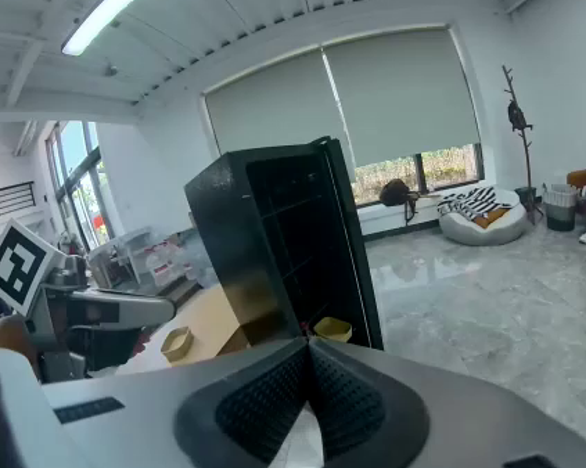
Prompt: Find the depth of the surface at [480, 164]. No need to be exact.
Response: 213 centimeters

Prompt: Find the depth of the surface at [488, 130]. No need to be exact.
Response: 185 centimeters

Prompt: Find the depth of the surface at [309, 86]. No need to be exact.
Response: 233 centimeters

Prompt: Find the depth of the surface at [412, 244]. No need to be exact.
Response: 207 centimeters

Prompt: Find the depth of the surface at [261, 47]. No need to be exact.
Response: 218 centimeters

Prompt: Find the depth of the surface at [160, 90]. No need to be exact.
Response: 252 centimeters

